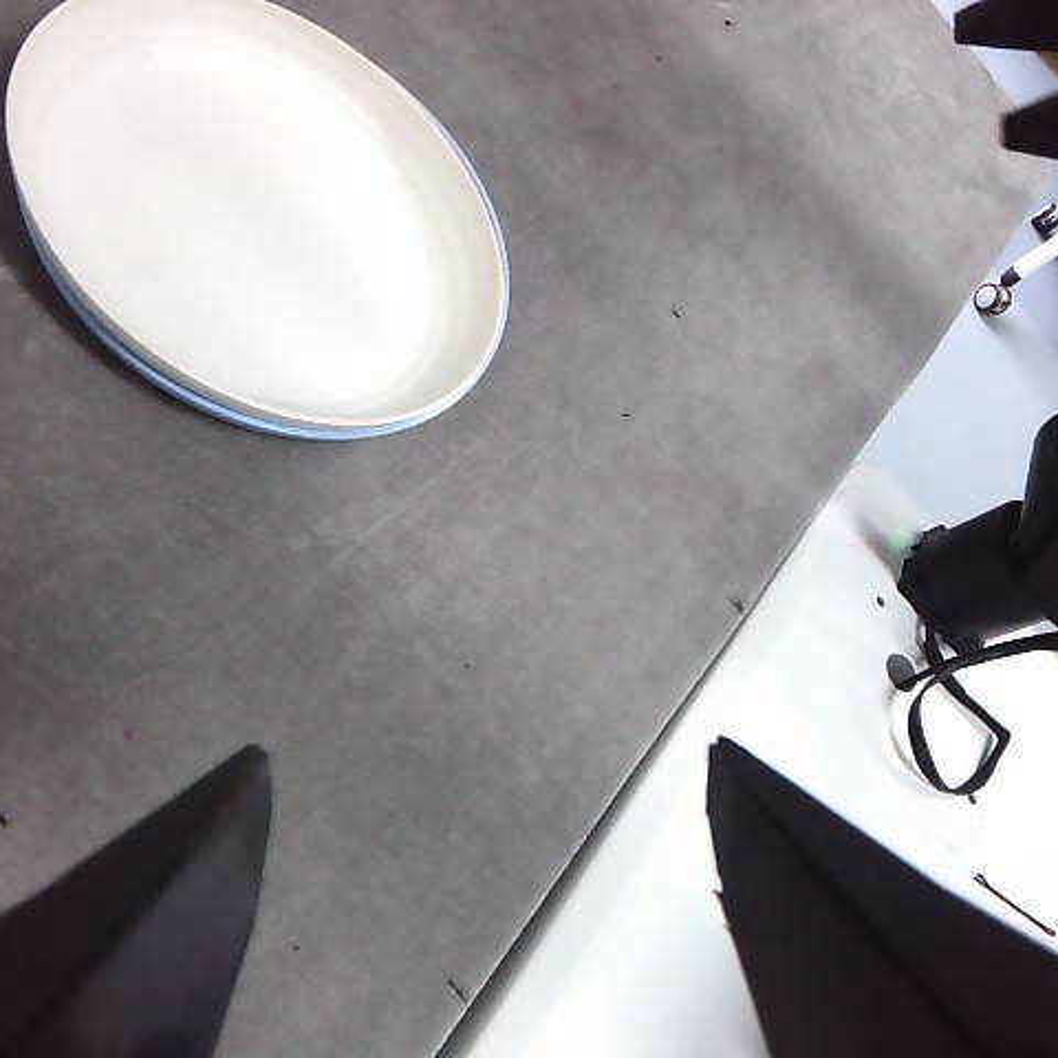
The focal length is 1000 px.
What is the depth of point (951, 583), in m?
0.505
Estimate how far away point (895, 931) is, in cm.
7.8
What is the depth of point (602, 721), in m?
0.413
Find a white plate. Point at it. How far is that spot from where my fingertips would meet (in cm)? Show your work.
Where the fingertips would meet: at (500, 771), depth ≈ 12.3 cm
White plate: at (258, 210), depth ≈ 41.9 cm
Forward = object depth − fingertip depth = 41.9 − 12.3 = 29.6 cm
Right of the fingertips ≈ -9.9 cm
Down from the fingertips ≈ -16.3 cm
Distance = √(forward² + right² + down²) = √(29.6² + (-9.9)² + (-16.3)²) = 35.2 cm
